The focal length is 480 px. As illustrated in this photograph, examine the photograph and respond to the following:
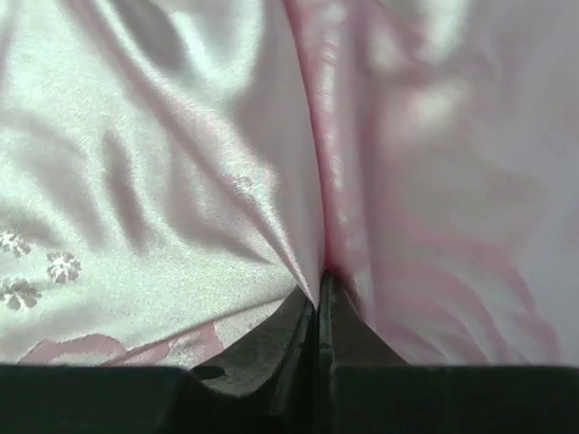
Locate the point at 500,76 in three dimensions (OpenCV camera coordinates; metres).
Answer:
(0.098, -0.065, 0.214)

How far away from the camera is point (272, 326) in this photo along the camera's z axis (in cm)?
10.0

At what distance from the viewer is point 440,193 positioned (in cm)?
20.7

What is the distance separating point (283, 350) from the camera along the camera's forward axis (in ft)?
0.29

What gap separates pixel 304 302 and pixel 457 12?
0.539 ft

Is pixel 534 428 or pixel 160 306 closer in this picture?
pixel 534 428

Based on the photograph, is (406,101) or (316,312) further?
(406,101)

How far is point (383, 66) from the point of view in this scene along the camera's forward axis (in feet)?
0.68

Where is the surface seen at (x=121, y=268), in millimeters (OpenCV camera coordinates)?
(-71, 22, 210)

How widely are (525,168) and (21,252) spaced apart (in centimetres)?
23.1

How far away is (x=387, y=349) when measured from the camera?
8.6 centimetres

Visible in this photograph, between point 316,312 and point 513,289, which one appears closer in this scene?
point 316,312

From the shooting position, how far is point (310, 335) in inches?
3.89

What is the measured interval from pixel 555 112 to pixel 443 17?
0.233 feet

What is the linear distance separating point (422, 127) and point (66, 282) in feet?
0.55

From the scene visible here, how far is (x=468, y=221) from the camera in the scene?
208 millimetres

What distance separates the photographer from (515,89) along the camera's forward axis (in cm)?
21.5
